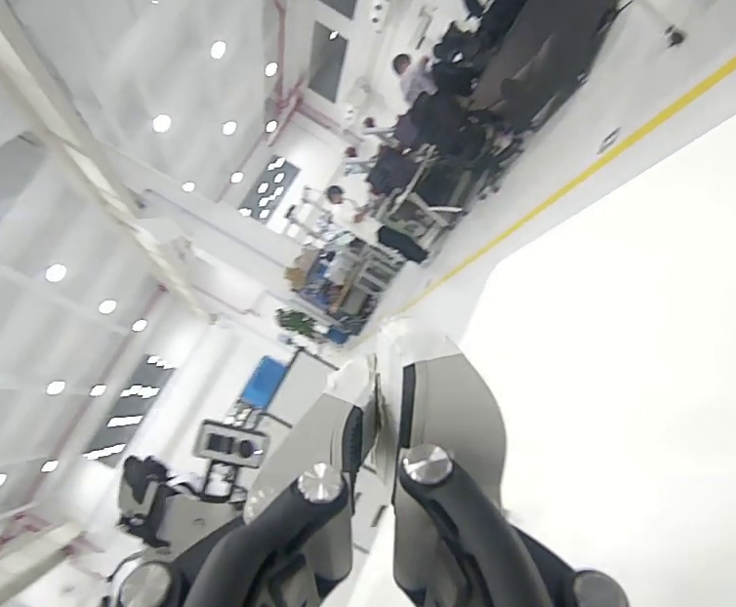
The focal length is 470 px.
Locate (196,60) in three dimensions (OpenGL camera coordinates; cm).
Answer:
(-183.7, 263.7, -514.6)

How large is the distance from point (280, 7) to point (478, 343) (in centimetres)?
722.1

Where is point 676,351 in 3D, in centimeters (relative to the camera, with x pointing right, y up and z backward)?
(20.7, -3.2, -31.0)

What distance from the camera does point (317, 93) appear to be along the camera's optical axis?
25.369 feet

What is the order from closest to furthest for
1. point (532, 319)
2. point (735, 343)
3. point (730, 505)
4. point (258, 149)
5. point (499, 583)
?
1. point (499, 583)
2. point (730, 505)
3. point (735, 343)
4. point (532, 319)
5. point (258, 149)

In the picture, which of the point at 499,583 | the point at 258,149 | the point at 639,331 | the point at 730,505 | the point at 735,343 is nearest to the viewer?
the point at 499,583

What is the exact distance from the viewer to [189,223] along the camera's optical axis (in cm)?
586.7

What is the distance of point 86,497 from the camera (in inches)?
234.80

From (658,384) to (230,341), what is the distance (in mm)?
6970

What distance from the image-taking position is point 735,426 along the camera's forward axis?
0.787 ft

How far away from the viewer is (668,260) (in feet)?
1.229

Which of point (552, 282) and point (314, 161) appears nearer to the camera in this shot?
point (552, 282)

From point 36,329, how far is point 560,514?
19.285 feet

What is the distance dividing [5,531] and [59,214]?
4390mm

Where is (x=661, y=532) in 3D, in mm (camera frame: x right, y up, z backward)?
(162, -125, -243)

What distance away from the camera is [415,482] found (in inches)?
3.32

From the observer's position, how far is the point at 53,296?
484.7 centimetres

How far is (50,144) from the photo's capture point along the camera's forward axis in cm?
380.7

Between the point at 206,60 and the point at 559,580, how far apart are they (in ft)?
20.135

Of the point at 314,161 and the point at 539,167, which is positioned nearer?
the point at 539,167

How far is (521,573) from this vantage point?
0.221ft

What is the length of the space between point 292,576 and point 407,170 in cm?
613.7

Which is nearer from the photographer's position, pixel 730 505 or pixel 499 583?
pixel 499 583
